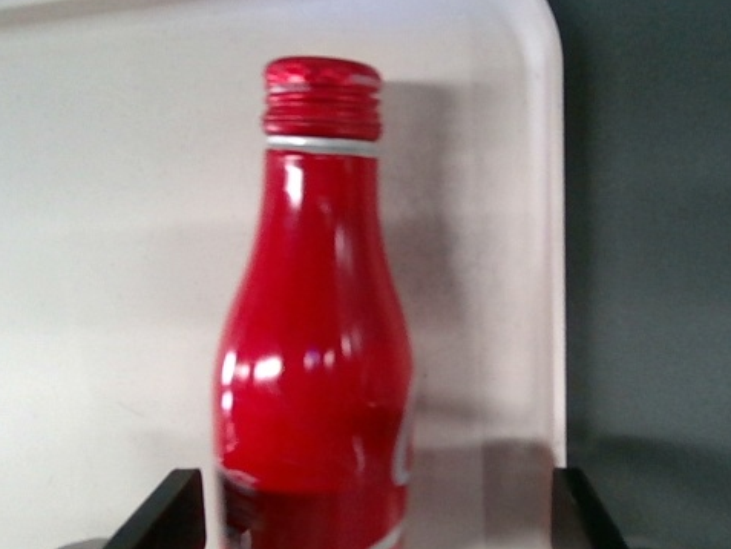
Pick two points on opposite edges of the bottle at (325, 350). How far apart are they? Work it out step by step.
Physical span ≈ 4.9 cm
Edge pixels: (219, 350), (409, 350)
Span in pixels = 409 - 219 = 190 px
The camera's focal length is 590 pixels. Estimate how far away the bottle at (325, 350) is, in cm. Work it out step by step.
Depth = focal length × physical span / span in pixels = 590 × 4.9 / 190 = 15.2 cm
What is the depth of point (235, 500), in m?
0.15
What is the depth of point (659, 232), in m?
0.16
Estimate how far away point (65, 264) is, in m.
0.20
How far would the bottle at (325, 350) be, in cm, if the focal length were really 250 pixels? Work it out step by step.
Depth = focal length × physical span / span in pixels = 250 × 4.9 / 190 = 6.4 cm
